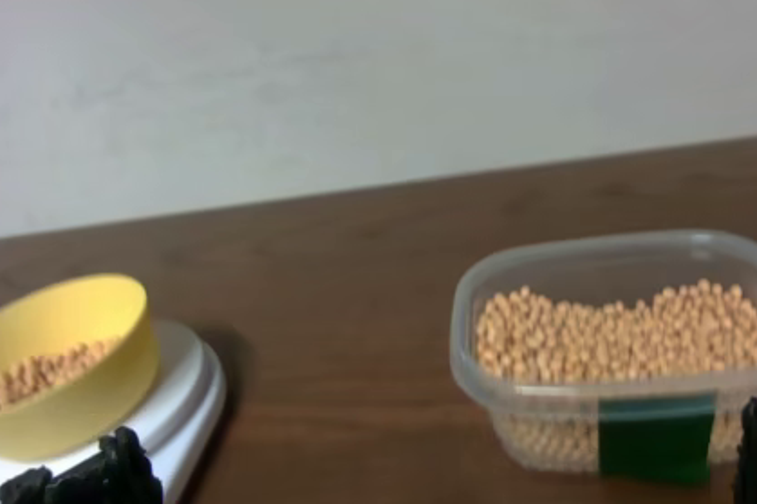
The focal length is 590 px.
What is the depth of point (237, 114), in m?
0.60
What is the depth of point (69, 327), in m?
0.37
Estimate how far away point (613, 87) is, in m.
0.56
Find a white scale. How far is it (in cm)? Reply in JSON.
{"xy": [176, 414], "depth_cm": 32.3}
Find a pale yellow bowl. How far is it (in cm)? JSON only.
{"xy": [87, 309], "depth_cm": 36.7}
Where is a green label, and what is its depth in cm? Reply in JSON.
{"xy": [654, 448], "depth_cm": 25.7}
